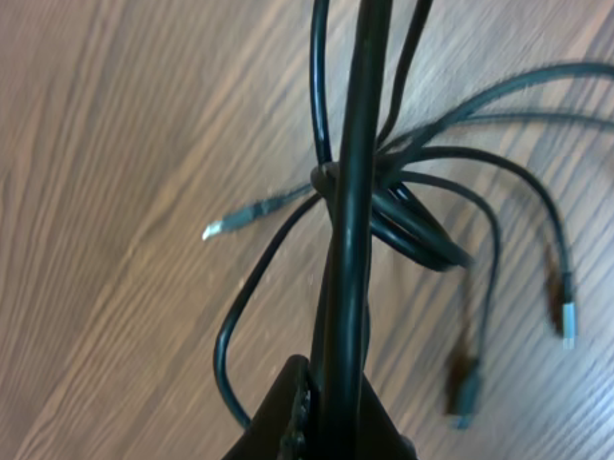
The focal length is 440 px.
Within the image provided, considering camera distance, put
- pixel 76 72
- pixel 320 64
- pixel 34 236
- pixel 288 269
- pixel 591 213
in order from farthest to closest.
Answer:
pixel 34 236
pixel 76 72
pixel 288 269
pixel 320 64
pixel 591 213

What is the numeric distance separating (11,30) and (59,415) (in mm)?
296

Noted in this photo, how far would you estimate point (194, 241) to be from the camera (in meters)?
0.299

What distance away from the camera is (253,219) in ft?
0.931

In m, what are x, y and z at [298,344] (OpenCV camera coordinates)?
(-0.005, 0.074, 0.283)

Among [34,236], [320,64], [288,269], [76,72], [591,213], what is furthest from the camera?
[34,236]

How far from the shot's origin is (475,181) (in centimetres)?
24.0

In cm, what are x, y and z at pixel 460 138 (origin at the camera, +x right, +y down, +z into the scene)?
(8.7, -5.2, 24.0)

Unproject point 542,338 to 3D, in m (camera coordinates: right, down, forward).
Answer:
(0.133, 0.062, 0.238)

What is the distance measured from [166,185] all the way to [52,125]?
104 millimetres

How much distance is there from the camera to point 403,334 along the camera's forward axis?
0.861ft

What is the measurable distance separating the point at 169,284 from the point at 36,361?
144mm

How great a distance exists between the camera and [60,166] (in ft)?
1.071

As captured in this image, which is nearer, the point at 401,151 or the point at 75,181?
the point at 401,151

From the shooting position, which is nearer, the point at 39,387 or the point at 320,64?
the point at 320,64

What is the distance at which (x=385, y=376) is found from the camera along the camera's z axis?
26.9 cm

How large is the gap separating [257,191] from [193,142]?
0.056m

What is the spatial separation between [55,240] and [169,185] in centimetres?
10.9

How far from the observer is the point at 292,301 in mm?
282

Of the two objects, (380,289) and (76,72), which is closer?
(380,289)

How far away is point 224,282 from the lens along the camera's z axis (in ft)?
0.970

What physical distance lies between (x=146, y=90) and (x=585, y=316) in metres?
0.305

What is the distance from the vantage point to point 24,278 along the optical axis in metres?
0.349
